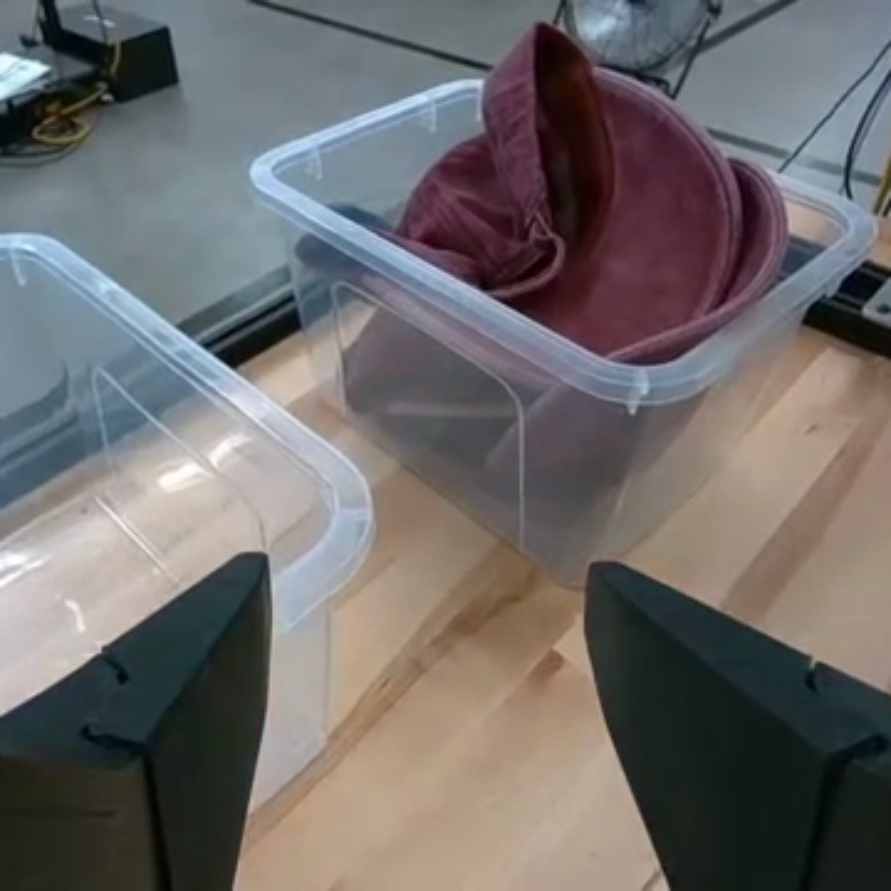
how far left or right do the fingers have to go to be in line with the maroon hat at <595, 184>
Round it.
right by 10 cm
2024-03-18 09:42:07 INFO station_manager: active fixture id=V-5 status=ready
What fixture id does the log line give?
Fixture id V-5
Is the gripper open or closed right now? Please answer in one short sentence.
The gripper is open.
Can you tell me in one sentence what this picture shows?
Two dark gripper fingers point toward a wooden tabletop with two clear plastic bins, one of which holds a maroon hat.
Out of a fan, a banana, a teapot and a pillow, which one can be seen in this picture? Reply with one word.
Fan
Quick check: fingertips to the maroon hat at <595, 184>, along the approach axis, how far? Round it.
approx. 32 cm
